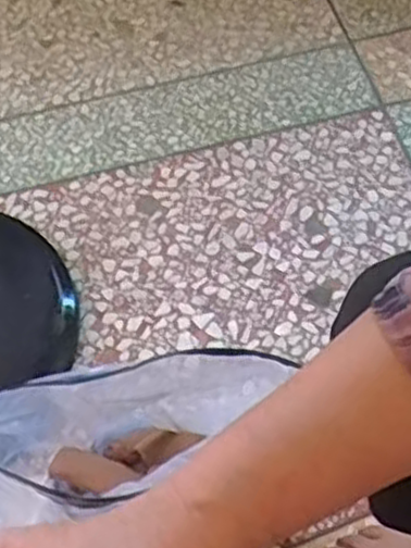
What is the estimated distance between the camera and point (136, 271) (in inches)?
38.94

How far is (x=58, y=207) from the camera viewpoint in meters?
1.063

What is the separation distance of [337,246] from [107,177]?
0.335 metres

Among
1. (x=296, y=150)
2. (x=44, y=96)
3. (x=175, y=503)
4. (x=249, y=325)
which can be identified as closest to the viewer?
(x=175, y=503)

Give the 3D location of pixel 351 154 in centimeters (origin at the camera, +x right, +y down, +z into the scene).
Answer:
(19.7, -16.0, 103.0)

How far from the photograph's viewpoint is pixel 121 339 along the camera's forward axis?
939mm

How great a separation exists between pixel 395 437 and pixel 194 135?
0.808m

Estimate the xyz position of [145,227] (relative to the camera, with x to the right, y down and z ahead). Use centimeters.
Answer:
(-7.7, -6.1, 102.2)

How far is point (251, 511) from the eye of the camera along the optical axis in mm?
320

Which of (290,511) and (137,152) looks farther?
(137,152)

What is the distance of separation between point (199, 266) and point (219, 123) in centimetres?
23.5

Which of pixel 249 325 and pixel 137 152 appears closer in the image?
pixel 249 325

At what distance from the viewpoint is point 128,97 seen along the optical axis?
3.796 ft

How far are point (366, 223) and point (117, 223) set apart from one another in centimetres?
32.3

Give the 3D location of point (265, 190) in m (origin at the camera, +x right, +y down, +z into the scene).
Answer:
(0.080, -0.110, 1.024)

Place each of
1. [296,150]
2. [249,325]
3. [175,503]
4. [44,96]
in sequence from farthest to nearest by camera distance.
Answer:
[44,96] > [296,150] > [249,325] > [175,503]

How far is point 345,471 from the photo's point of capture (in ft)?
1.098

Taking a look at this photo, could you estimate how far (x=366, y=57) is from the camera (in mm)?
1115

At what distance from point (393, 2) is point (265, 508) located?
1011 millimetres

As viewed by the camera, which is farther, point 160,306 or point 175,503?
point 160,306

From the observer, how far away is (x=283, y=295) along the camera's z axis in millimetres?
938

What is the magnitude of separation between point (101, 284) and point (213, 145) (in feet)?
0.828

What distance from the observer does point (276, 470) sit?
32.3 centimetres
